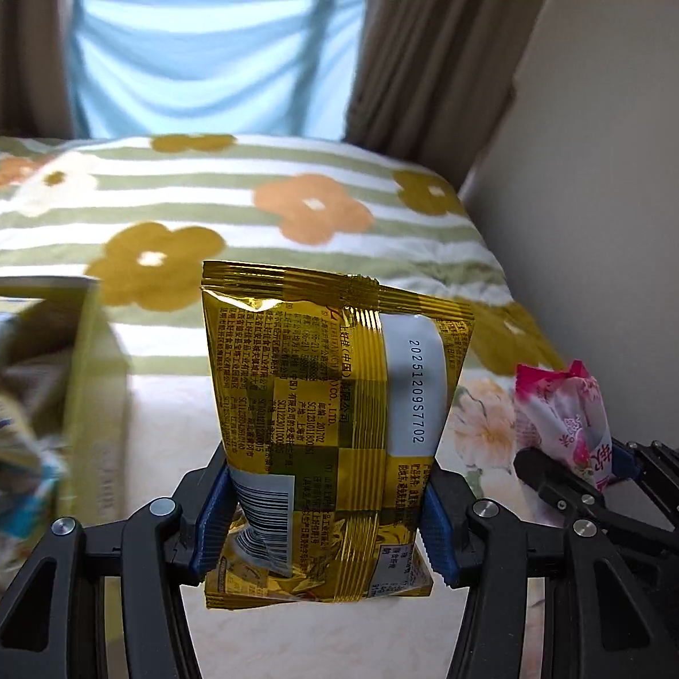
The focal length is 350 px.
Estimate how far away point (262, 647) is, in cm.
21.3
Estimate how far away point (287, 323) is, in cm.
8.5
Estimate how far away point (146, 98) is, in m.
0.925
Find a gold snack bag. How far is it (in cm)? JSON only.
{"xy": [336, 374], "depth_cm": 8.7}
